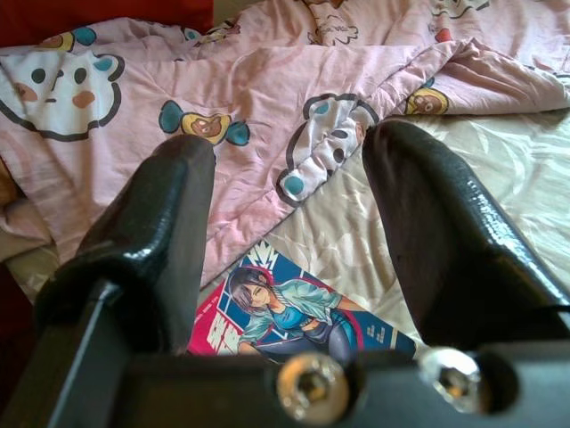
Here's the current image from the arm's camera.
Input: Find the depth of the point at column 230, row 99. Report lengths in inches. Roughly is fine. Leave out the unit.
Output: 20
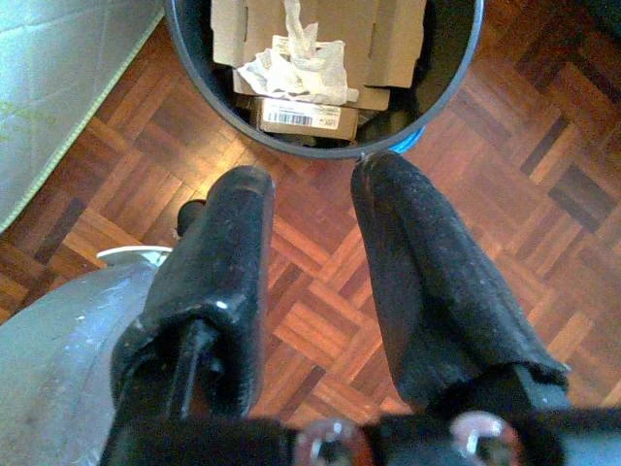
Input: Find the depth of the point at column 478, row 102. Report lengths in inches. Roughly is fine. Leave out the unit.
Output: 26
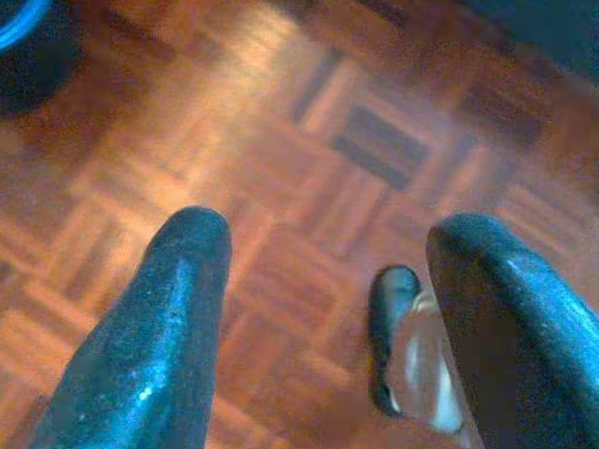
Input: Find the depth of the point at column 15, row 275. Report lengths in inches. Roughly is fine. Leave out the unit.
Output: 25
